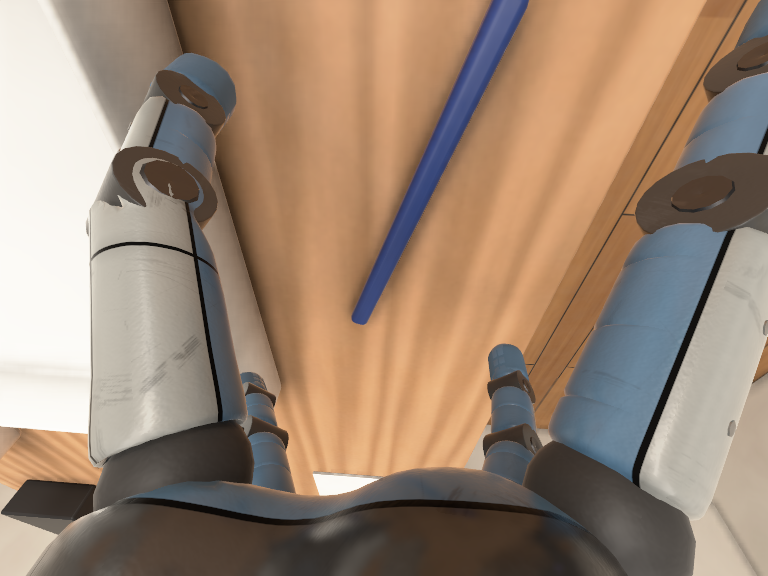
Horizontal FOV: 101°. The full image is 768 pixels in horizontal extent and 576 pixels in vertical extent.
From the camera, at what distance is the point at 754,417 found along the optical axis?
1.42 meters

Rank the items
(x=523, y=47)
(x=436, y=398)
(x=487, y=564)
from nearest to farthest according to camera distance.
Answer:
1. (x=487, y=564)
2. (x=523, y=47)
3. (x=436, y=398)

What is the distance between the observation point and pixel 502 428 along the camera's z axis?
0.427 ft

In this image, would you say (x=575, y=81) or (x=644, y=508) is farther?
(x=575, y=81)

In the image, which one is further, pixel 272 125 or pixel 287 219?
pixel 287 219

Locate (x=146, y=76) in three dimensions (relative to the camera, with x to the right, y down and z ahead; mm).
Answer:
(-81, -72, 109)

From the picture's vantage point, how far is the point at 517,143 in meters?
0.14

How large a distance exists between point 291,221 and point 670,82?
3.256 feet

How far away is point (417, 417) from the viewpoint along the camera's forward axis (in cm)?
31.7

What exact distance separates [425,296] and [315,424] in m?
0.22

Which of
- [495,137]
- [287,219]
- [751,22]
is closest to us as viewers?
[751,22]

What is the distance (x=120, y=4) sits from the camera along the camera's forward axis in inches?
3.82

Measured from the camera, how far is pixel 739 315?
0.04 meters

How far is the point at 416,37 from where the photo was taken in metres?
0.12

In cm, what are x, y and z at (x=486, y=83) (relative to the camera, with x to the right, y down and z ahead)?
(3.9, -7.8, 12.2)

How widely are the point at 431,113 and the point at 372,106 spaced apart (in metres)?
0.03

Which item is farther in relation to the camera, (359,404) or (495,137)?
(359,404)

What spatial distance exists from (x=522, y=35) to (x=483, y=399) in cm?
26.0

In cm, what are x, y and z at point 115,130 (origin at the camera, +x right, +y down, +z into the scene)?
(-8.3, -4.9, 9.9)

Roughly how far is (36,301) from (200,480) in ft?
0.96

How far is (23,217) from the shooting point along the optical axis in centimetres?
18.1

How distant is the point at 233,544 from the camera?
34mm

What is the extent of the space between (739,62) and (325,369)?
26.6 centimetres
